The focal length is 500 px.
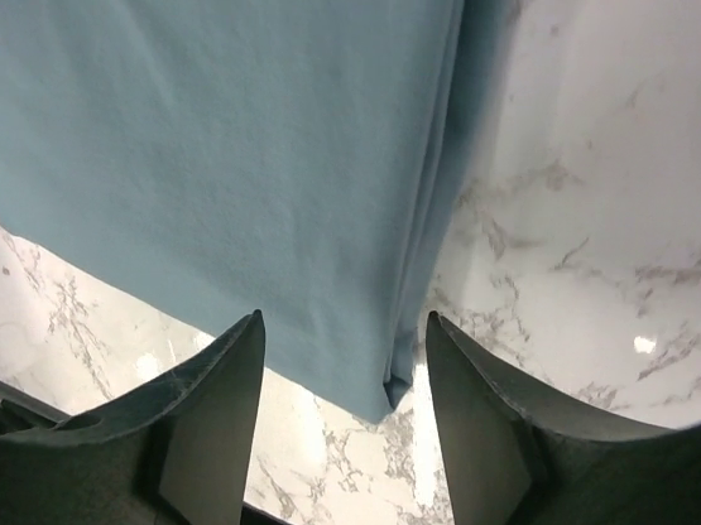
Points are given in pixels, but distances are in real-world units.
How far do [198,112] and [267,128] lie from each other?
0.103 ft

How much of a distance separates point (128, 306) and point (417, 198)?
220 mm

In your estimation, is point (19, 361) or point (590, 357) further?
point (19, 361)

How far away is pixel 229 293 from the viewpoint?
0.205 meters

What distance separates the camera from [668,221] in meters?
0.141

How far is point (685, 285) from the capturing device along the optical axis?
0.146 metres

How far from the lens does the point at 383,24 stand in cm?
13.5

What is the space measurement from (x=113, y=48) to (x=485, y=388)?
18.4cm

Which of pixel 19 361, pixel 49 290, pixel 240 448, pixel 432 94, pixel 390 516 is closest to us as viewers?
pixel 240 448

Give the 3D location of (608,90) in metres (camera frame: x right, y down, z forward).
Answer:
(0.071, -0.048, 0.135)

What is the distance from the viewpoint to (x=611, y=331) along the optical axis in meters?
0.163

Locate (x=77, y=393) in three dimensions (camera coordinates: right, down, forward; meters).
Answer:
(-0.220, 0.106, 0.396)

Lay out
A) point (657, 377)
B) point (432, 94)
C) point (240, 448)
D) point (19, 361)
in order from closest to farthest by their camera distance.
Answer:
point (240, 448)
point (432, 94)
point (657, 377)
point (19, 361)

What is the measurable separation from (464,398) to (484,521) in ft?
0.077

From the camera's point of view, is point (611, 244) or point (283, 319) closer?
point (611, 244)

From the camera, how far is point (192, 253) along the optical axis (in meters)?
0.206

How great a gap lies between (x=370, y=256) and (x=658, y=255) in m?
0.088

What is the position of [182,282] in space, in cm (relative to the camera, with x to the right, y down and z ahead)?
(-7.4, 0.9, 21.8)

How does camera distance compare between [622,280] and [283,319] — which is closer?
[622,280]

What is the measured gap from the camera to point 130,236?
22.2cm

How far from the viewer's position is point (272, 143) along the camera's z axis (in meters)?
0.168

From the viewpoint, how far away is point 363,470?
0.258 metres

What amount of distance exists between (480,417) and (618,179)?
0.093 metres
